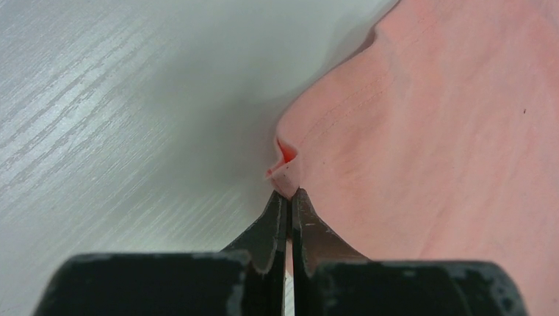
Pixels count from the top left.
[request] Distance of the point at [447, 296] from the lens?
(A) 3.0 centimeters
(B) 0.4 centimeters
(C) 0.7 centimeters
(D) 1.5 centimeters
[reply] (A) 3.0 centimeters
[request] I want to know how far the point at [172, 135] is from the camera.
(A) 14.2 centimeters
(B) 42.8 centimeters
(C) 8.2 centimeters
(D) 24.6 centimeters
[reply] (A) 14.2 centimeters
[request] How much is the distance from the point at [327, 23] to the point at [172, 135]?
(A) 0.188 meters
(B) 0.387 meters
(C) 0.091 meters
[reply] (C) 0.091 meters
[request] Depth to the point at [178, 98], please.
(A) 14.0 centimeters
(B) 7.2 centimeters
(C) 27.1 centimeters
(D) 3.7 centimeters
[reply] (A) 14.0 centimeters
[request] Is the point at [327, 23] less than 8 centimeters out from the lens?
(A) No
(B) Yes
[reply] (A) No
